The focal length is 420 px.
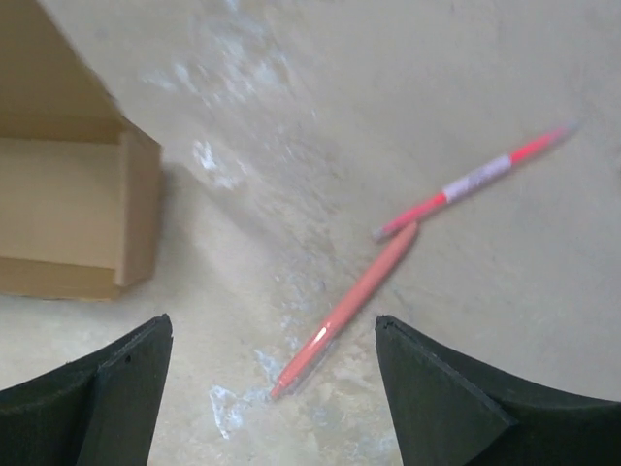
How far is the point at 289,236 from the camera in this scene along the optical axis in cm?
28.8

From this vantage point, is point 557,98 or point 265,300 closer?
point 265,300

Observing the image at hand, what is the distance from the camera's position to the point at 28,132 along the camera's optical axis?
274 millimetres

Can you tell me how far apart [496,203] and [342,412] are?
16.9 centimetres

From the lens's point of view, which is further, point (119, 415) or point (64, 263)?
point (64, 263)

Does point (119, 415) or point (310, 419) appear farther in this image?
point (310, 419)

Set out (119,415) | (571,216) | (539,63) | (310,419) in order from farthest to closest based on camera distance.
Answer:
(539,63) > (571,216) > (310,419) > (119,415)

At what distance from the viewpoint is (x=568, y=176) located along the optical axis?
29.0 cm

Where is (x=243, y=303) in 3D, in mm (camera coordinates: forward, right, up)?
(280, -46, -47)

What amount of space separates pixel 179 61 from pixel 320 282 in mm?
199

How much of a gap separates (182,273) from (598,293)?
0.268 metres

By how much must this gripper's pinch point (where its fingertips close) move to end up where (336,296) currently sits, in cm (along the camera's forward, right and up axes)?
(13.2, 2.9, -1.4)

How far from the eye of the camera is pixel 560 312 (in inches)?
10.76

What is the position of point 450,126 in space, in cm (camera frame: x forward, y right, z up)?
(30.0, 9.6, 7.3)

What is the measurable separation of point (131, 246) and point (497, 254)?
0.230 metres

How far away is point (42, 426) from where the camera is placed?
0.205 feet

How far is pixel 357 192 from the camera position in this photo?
11.51 inches

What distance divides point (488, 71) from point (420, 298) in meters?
0.168

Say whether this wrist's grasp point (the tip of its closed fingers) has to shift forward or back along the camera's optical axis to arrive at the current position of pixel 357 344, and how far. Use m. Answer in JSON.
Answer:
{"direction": "forward", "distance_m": 0.125}

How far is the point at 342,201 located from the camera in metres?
0.292

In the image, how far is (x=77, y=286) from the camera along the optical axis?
0.258m

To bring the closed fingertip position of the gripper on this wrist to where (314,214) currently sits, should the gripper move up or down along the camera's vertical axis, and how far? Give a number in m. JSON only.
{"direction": "up", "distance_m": 0.041}

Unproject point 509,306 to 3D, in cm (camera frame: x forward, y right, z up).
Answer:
(27.5, 12.6, -4.7)

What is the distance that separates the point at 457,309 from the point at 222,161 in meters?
0.188

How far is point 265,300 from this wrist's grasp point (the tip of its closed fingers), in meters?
0.135

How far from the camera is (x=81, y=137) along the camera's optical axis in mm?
277

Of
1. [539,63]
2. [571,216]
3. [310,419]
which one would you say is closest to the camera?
[310,419]
